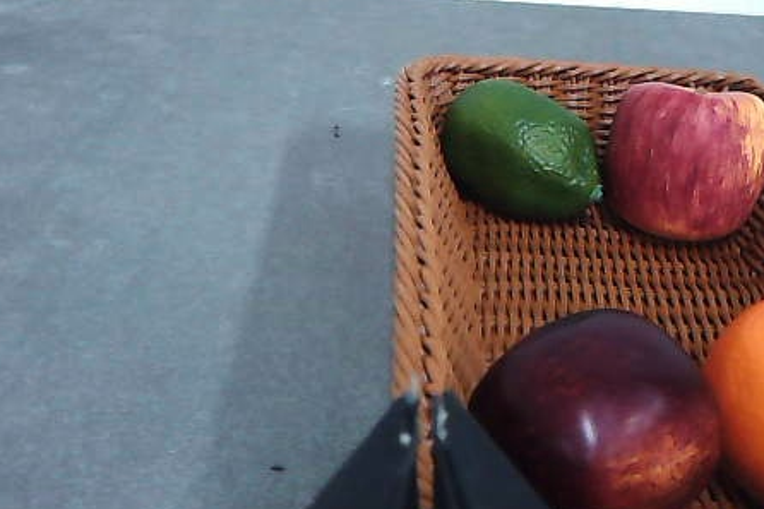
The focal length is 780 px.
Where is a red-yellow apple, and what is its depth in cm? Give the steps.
Pixel: (687, 158)
Edge pixels: (679, 239), (696, 89)
Span in pixels = √((696 - 679)² + (239 - 89)²) = 151 px
Real span ≈ 6.6 cm
Depth = focal length · real span / span in pixels = 780 · 6.6 / 151 = 34.1 cm
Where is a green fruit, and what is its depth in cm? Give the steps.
Pixel: (519, 153)
Edge pixels: (521, 84), (521, 218)
Span in pixels = 218 - 84 = 134 px
Real span ≈ 6.4 cm
Depth = focal length · real span / span in pixels = 780 · 6.4 / 134 = 37.3 cm
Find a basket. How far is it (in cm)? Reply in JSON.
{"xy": [482, 278], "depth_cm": 33.6}
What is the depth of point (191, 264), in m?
0.34
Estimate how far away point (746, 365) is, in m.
0.23
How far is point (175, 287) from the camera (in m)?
0.33
